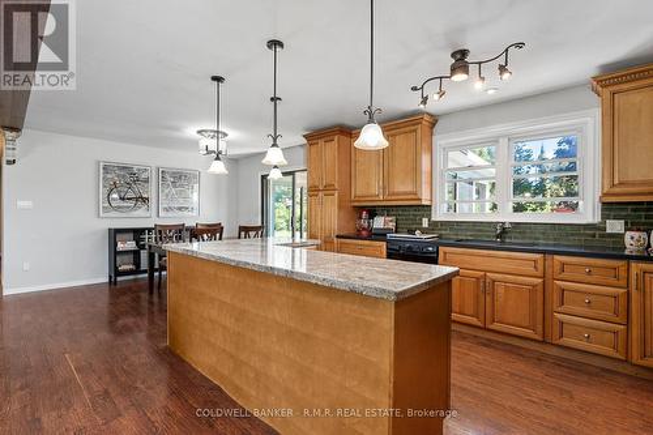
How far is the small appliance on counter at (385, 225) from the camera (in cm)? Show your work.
Endpoints: (371, 225), (396, 225)
Physical span ≈ 33.3 cm
Span in pixels = 396 - 371 = 25 px
Focal length ≈ 330 px
Depth = focal length * physical span / span in pixels = 330 * 33.3 / 25 = 439.6 cm
